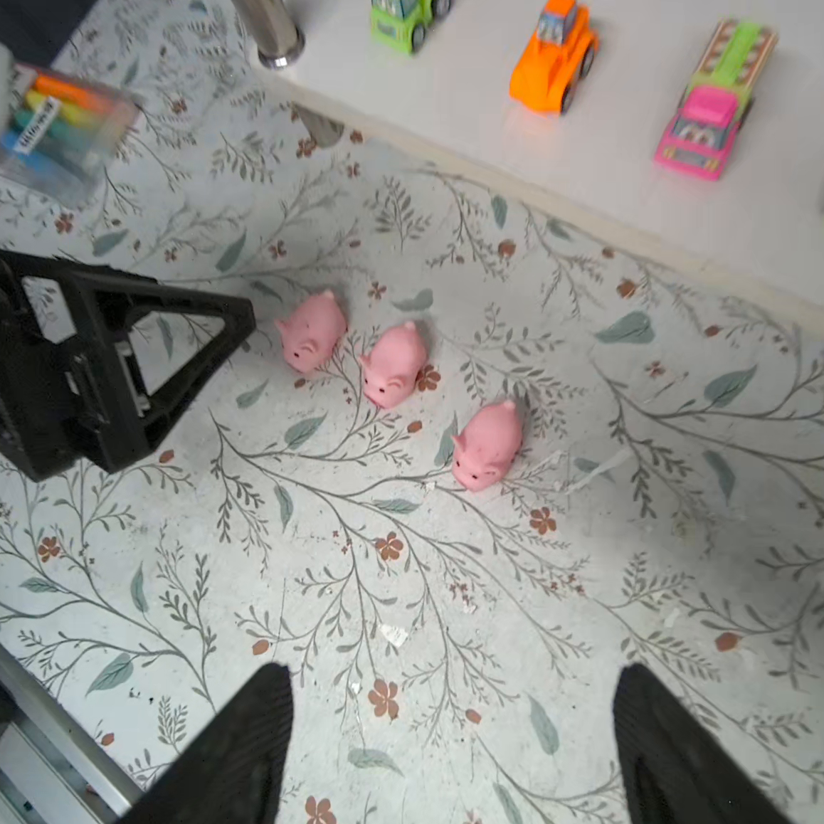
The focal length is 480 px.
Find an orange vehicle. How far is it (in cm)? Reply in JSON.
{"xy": [557, 60], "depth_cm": 22.5}
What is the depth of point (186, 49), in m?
0.40
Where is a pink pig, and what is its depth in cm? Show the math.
Pixel: (490, 437)
Opposite edges: (457, 481), (517, 413)
Size in the image = sqrt((517 - 457)^2 + (481 - 413)^2) = 91 px
Actual size: about 4.7 cm
Distance from the camera = focal length * actual size / size in the image = 480 * 4.7 / 91 = 24.8 cm
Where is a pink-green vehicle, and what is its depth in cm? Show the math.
Pixel: (694, 146)
Opposite edges: (689, 84), (748, 110)
Size in the image = sqrt((748 - 689)^2 + (110 - 84)^2) = 64 px
Actual size: about 2.6 cm
Distance from the camera = focal length * actual size / size in the image = 480 * 2.6 / 64 = 19.5 cm
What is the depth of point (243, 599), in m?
0.28
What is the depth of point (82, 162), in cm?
37.3
